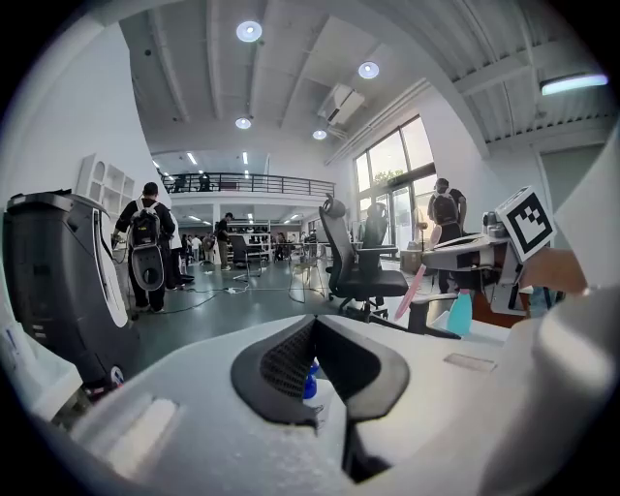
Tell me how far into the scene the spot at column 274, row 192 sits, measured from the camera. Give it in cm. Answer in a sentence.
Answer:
The spot at column 274, row 192 sits 574.8 cm from the camera.
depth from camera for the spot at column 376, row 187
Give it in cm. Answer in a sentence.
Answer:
The spot at column 376, row 187 sits 491.0 cm from the camera.
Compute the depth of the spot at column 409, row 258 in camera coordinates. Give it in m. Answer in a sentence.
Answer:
The range from the camera to the spot at column 409, row 258 is 3.317 m.
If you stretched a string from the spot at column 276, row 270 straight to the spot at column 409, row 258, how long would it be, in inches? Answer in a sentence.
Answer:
Measured in 3D, the distance from the spot at column 276, row 270 to the spot at column 409, row 258 is 136.6 in.
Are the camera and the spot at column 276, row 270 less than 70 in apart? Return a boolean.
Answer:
False
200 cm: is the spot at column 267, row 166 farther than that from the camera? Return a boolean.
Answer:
True
